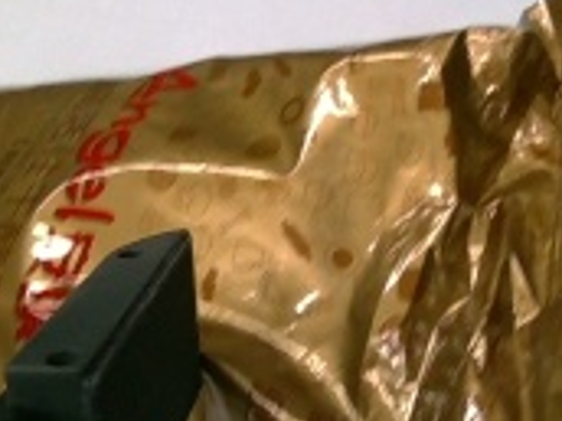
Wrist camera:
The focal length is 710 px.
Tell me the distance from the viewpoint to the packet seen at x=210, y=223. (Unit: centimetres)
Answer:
I'd estimate 12.9 centimetres.
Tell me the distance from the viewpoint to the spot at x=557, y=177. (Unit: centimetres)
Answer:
I'd estimate 10.8 centimetres.
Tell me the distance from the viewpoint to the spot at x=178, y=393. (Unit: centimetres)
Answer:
I'd estimate 9.0 centimetres.
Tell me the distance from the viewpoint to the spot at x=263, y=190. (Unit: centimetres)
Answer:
I'd estimate 12.7 centimetres.
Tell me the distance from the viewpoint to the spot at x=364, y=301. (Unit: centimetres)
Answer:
I'd estimate 10.8 centimetres.
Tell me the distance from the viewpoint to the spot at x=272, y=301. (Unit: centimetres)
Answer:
I'd estimate 11.2 centimetres.
